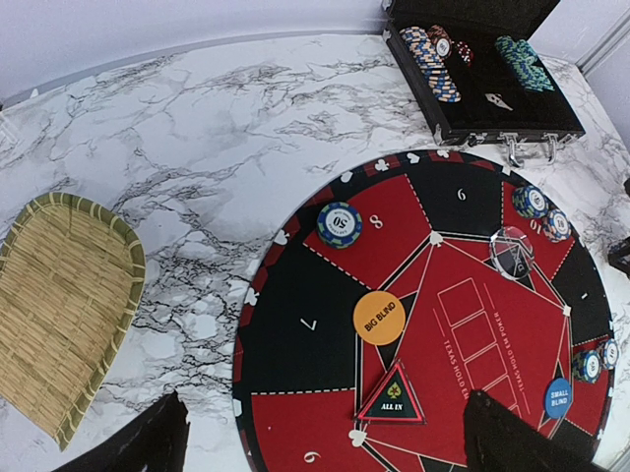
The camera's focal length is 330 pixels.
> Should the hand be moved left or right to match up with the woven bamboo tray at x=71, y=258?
left
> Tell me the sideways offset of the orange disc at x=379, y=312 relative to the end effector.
50 millimetres right
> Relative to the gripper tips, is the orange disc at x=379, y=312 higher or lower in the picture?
higher
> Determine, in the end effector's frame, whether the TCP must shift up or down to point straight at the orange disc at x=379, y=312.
down
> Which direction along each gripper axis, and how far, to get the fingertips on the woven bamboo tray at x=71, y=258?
237 millimetres left, then 32 millimetres down, then 161 millimetres forward
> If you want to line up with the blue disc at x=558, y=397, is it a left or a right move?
right
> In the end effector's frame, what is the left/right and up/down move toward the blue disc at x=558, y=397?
270 millimetres right, then 193 millimetres down
